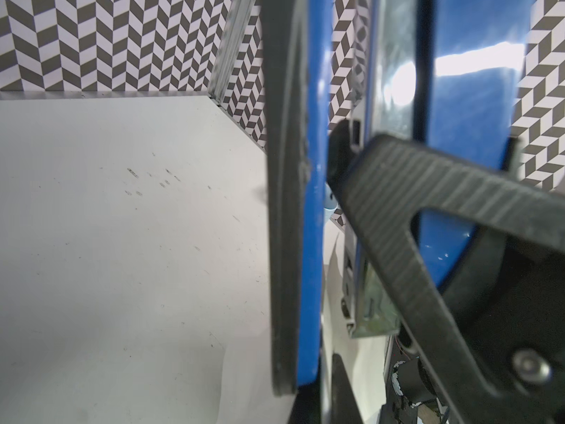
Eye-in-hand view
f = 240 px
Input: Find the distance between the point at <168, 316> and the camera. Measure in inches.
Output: The depth is 12.5 inches.
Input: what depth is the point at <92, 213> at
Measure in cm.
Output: Depth: 36.1 centimetres.
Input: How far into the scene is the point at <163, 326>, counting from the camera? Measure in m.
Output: 0.309 metres from the camera.
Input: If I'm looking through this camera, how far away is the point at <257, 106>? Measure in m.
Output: Close to 0.676 metres.
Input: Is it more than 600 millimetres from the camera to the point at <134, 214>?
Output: No.
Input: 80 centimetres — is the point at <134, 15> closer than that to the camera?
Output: Yes.
